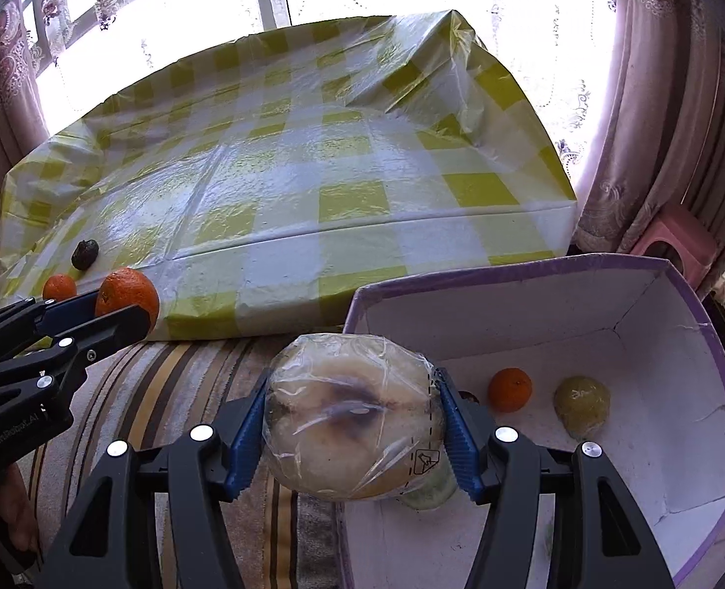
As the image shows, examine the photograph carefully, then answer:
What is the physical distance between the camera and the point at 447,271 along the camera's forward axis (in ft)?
0.59

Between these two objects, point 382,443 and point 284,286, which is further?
point 284,286

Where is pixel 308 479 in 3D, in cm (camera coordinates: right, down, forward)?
(-1.6, 5.7, 8.0)

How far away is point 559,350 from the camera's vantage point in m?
0.26

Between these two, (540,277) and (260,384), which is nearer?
(260,384)

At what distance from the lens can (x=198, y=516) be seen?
44 millimetres

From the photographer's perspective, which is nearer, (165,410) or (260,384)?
(260,384)

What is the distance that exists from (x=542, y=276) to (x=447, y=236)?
0.07 meters

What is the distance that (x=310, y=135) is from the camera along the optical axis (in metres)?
0.35

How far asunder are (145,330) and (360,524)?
0.495ft

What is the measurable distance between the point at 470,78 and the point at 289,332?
0.32 metres

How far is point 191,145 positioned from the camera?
0.42 metres

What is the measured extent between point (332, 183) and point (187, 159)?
27.7 cm

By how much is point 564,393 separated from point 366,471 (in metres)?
0.23

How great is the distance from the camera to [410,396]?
0.318ft

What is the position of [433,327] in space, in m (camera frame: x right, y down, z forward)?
(0.052, 0.024, 0.217)

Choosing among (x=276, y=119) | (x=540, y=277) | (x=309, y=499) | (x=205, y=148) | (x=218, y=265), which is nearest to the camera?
(x=309, y=499)

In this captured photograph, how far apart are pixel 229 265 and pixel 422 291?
141 millimetres

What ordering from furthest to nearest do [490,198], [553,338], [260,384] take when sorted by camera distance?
[553,338]
[490,198]
[260,384]

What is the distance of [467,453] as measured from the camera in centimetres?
7.4

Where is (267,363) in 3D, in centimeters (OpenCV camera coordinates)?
(-6.0, 4.4, 18.3)

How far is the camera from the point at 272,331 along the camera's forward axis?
0.20m

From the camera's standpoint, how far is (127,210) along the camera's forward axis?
1.007 ft
